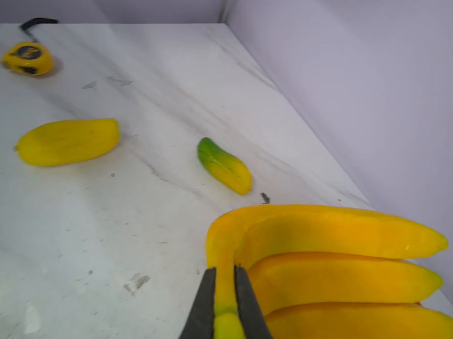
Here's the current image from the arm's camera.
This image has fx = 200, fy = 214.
Give me the width of the mango at (221, 164), please.
4.9 centimeters
The yellow ridged fruit at (67, 141) or the mango at (221, 164): which one is nearer the camera?
the yellow ridged fruit
